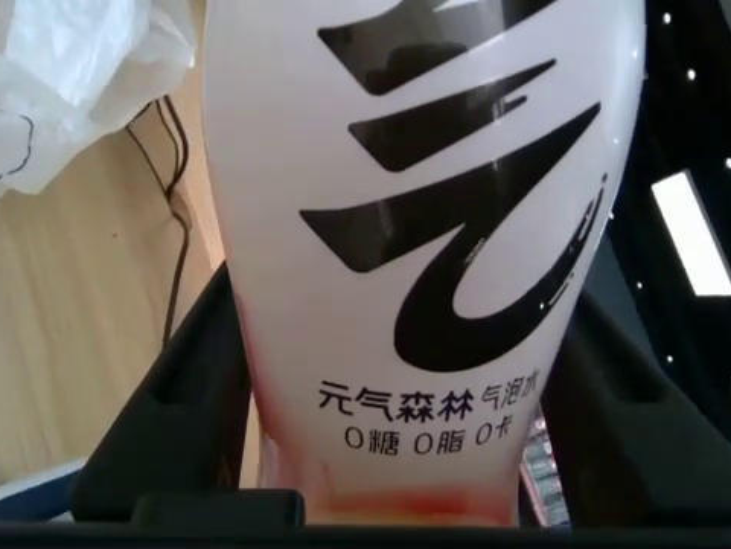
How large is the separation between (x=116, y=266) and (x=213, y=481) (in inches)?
13.32

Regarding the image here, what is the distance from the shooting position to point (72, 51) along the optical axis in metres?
0.248

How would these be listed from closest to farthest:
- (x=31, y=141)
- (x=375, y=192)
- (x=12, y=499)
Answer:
(x=375, y=192) → (x=12, y=499) → (x=31, y=141)

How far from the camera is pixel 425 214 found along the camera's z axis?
0.063m

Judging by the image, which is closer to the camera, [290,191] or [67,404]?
[290,191]

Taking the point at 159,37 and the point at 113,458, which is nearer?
the point at 113,458

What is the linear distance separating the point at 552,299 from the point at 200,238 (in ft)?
1.701

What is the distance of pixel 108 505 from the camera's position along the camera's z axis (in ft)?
0.212

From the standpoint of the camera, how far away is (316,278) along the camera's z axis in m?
0.069

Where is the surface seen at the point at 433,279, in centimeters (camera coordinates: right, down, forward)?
(0.9, 0.1, 6.7)

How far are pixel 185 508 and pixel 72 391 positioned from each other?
0.264m

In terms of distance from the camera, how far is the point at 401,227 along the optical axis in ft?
0.208

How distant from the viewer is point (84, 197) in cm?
36.0

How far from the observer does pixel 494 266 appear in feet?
0.222

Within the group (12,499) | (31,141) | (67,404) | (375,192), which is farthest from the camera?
(67,404)

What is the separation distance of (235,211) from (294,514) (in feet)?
0.132

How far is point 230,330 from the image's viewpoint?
0.097m

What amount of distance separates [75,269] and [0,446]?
0.417 feet

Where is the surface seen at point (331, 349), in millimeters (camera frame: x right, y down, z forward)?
(-5, 11, 74)

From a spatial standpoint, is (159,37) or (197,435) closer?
(197,435)

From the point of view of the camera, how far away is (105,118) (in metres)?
0.257

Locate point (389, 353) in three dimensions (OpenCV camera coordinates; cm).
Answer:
(0.3, 1.1, 7.2)

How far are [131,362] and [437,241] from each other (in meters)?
0.335
